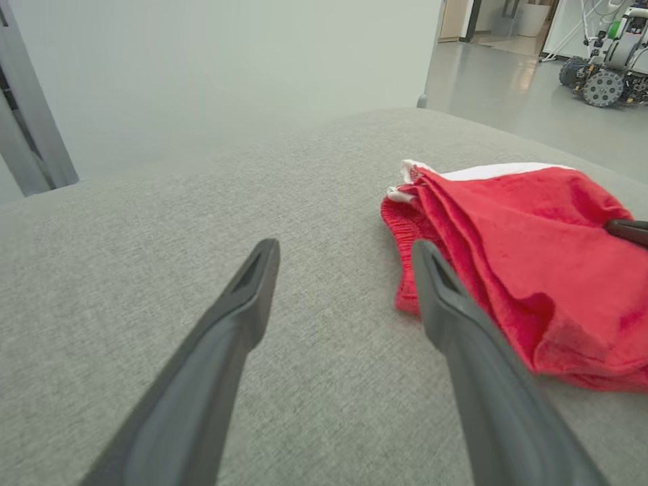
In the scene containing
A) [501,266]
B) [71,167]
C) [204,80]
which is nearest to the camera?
[501,266]

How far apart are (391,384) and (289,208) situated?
147 millimetres

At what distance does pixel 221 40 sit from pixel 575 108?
95.16 inches

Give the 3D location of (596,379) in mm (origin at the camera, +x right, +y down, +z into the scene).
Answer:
(128, 64, 147)

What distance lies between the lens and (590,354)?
142 mm

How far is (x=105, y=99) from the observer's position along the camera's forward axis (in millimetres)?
502

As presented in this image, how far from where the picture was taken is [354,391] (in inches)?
5.69

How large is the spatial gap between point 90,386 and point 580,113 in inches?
105.79

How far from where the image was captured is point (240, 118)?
2.177ft

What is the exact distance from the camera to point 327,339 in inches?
6.41

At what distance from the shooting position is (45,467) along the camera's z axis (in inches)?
4.58

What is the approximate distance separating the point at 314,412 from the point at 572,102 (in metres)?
2.827

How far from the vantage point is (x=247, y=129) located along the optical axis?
686mm

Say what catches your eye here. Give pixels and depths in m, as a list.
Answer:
- grey post (5, 101): 0.429 m

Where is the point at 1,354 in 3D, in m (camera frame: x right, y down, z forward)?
(-0.147, 0.051, 0.148)

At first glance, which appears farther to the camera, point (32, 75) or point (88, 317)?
point (32, 75)

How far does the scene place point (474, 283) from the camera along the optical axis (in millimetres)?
169

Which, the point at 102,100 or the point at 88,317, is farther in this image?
the point at 102,100
